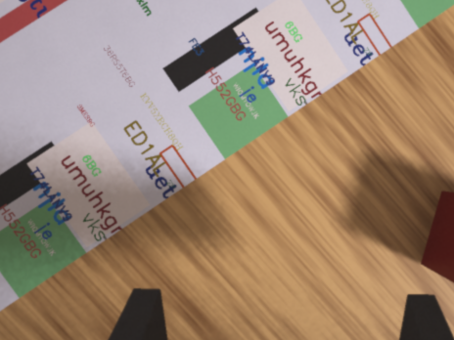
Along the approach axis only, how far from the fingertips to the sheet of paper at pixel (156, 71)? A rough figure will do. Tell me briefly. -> 3 inches along the approach axis.
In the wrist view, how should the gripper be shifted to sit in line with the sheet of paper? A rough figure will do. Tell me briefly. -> Roughly 2 inches left and 2 inches up.
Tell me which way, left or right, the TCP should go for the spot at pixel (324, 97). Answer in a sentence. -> I'm going with right.
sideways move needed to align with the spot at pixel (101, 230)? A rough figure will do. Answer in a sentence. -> That's 3 inches left.
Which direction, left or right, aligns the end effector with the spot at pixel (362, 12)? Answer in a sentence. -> Pretty sure it's right.
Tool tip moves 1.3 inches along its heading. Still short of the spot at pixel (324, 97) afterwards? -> Yes.
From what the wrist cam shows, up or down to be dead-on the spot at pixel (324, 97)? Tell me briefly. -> Up, in the camera frame.
